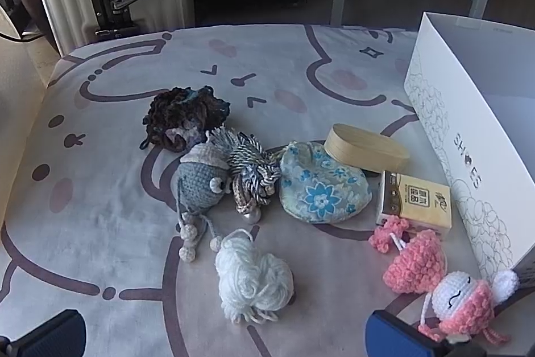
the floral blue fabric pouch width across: 3 inches
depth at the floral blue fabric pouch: 15 inches
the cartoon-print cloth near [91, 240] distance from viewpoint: 16 inches
